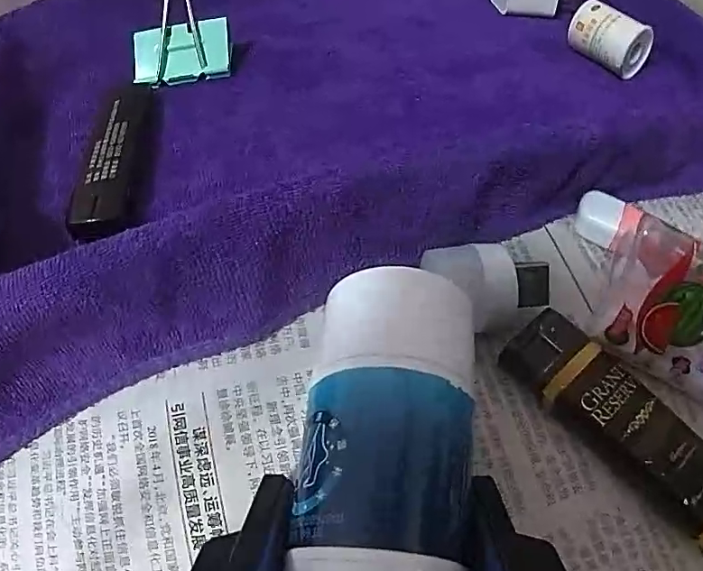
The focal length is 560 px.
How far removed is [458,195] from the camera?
0.458 feet

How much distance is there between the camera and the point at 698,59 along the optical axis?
0.21 meters

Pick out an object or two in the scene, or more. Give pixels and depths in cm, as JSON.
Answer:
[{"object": "newspaper", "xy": [134, 538], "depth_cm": 11.4}, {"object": "purple towel", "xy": [386, 114], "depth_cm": 19.7}, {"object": "blue-and-white tube", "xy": [386, 429], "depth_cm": 9.7}]

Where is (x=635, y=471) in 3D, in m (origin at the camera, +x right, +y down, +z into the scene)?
(0.068, 0.043, 0.114)

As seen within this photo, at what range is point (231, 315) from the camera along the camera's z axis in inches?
5.41

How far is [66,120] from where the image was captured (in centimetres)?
20.4

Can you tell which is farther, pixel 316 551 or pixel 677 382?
pixel 677 382

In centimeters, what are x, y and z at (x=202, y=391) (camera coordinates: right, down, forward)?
(-3.8, 2.7, 13.7)

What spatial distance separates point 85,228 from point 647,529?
0.586ft

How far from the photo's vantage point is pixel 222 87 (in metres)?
0.21

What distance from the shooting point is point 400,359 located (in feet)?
0.34

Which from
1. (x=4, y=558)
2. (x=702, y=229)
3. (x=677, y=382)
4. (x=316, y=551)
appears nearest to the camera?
(x=316, y=551)

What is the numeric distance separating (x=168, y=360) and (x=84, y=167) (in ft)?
0.26

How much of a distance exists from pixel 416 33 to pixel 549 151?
4.99 inches

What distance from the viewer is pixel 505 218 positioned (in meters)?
0.15

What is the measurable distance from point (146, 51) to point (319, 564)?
207 millimetres

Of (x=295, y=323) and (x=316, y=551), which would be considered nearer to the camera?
(x=316, y=551)

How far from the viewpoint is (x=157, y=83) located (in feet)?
0.69
